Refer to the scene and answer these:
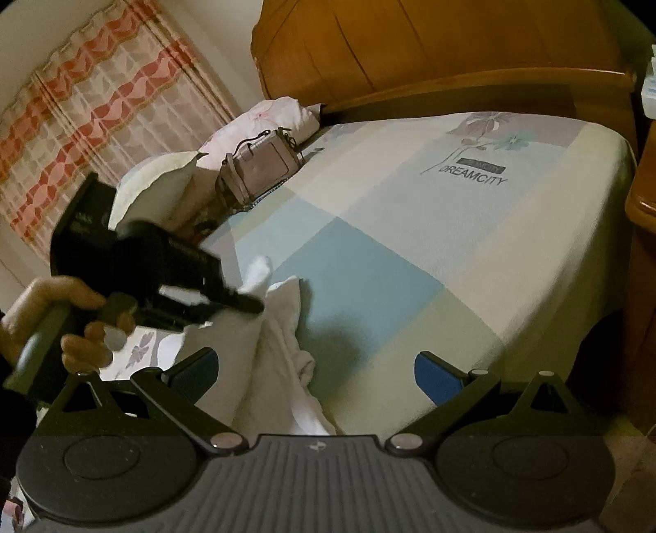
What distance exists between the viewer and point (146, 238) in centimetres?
18.8

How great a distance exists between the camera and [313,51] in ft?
2.521

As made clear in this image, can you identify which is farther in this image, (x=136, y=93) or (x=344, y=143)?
(x=136, y=93)

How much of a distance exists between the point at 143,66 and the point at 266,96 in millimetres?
1360

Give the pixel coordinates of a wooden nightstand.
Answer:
[644,197]

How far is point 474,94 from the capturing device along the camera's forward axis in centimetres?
39.9

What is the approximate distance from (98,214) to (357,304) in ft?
0.792

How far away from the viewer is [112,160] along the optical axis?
198.4cm

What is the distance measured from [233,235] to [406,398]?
0.586 m

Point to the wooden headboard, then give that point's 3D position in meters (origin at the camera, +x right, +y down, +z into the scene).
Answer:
(410, 49), at (0.181, -0.457, 0.452)

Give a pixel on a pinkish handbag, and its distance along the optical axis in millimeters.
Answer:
[258, 168], 773 millimeters

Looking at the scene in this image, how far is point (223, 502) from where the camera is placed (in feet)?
0.128

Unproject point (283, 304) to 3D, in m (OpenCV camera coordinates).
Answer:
(-0.039, 0.024, 0.343)

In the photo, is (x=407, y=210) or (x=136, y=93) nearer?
(x=407, y=210)

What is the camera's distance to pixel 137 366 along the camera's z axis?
0.526 metres

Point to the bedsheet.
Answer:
[410,245]

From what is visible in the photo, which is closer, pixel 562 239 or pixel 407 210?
pixel 562 239

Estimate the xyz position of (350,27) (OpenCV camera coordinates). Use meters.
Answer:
(0.079, -0.610, 0.542)

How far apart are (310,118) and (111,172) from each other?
2076 millimetres

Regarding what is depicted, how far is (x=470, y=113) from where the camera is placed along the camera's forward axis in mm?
435

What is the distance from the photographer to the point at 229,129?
3.081 ft

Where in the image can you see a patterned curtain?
[82,102]
